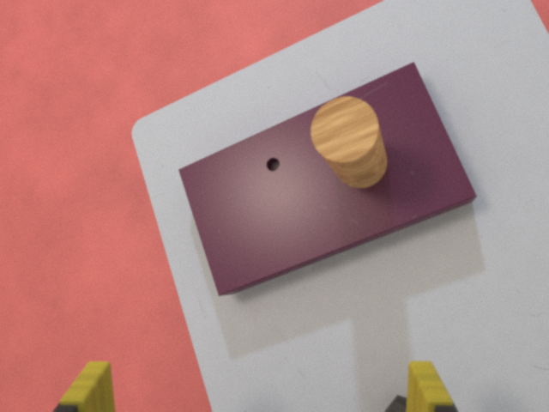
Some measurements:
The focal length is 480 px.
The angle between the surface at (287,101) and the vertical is 90°.
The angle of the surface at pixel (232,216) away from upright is 90°.
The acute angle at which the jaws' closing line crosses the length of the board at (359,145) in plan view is 20°.
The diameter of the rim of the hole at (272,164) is 0.7 cm.
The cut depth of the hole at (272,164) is 0.8 cm.
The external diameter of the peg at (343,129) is 2.3 cm.
